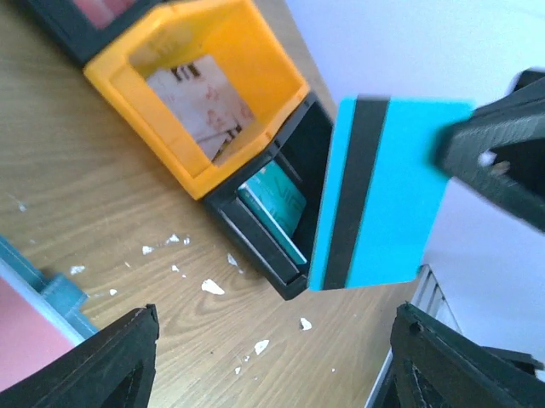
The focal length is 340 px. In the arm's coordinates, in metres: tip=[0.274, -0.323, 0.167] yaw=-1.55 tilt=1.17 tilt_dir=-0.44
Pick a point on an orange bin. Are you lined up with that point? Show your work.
Orange bin: pixel (176, 34)
Where the gripper would land if lowered vertically: (78, 365)
Error right in the image ≈ -0.009 m (as if seen from straight overhead; perspective puts the point's pixel right of the landing spot)
Error up in the image ≈ 0.238 m
Image right, in the arm's axes = (cos(yaw), sin(yaw)) = (cos(-1.55), sin(-1.55)) = (0.021, -1.000)
Image up, in the arm's axes = (-sin(yaw), cos(yaw)) = (1.000, 0.021)
Move = error right × image right + error up × image up = -0.009 × (0.021, -1.000) + 0.238 × (1.000, 0.021) = (0.238, 0.014) m
New position = tip + move = (0.274, -0.323) + (0.238, 0.014) = (0.512, -0.309) m
Length of the move = √(0.238² + 0.014²) = 0.238 m
Lined up (within 0.02 m)? 0.238 ≥ 0.02, so no
